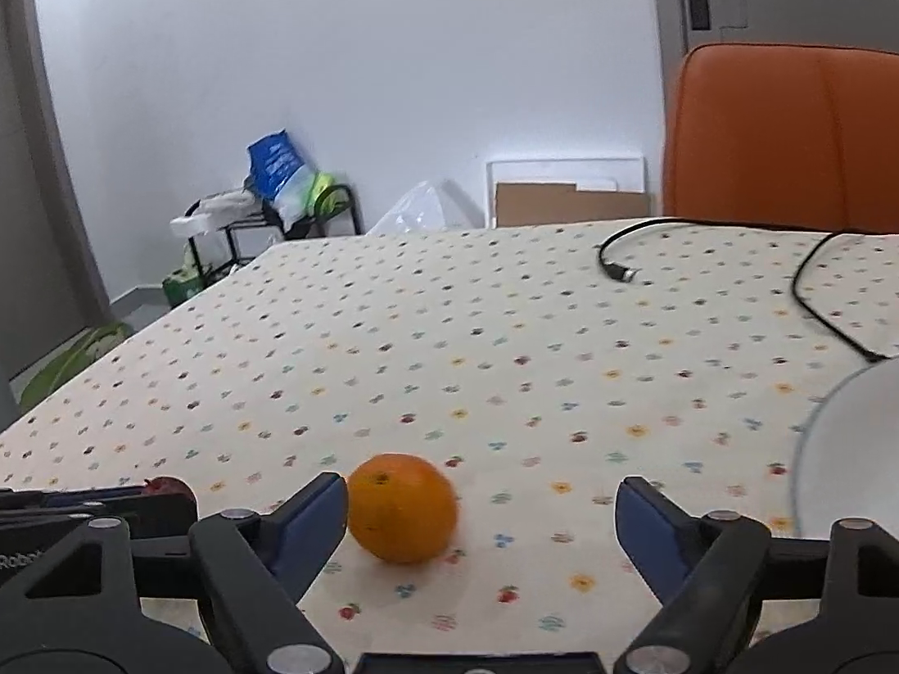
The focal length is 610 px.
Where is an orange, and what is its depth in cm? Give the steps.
Pixel: (401, 501)
Opposite edges: (402, 454), (402, 563)
Apparent span = 563 - 454 = 109 px
Real span ≈ 4.1 cm
Depth = focal length * real span / apparent span = 610 * 4.1 / 109 = 22.9 cm
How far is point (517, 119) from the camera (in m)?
1.715
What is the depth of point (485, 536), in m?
0.231
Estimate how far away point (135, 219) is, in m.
2.419
